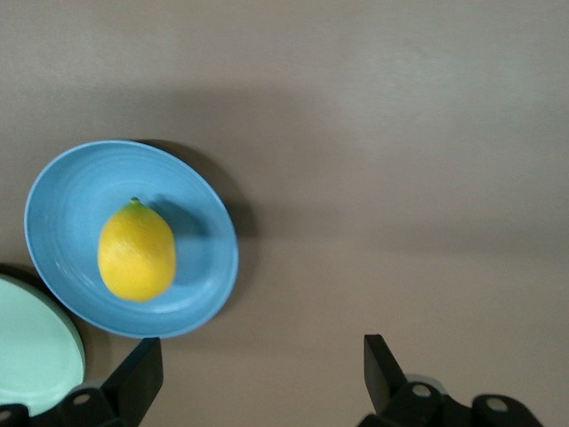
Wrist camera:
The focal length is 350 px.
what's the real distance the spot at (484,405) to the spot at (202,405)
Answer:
around 39.1 centimeters
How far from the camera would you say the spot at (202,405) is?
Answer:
around 40.9 centimeters
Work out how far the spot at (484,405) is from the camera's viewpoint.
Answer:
around 9.6 centimeters
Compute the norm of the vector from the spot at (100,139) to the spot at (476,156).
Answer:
around 33.3 centimeters
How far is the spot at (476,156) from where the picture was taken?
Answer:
around 29.5 centimeters
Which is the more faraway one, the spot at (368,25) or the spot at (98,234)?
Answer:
the spot at (98,234)
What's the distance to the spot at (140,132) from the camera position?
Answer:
around 30.6 centimeters
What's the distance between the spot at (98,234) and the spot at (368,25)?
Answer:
around 30.6 centimeters
